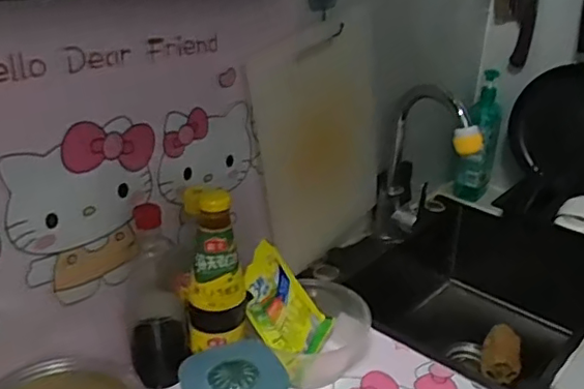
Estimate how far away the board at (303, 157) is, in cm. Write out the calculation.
Opposite edges: (301, 31), (332, 247)
Physical size ≈ 34.1 cm
Apparent size = √((332 − 301)² + (247 − 31)²) = 218 px
Focal length ≈ 620 px
Distance = focal length × physical size / apparent size = 620 × 34.1 / 218 = 97.0 cm
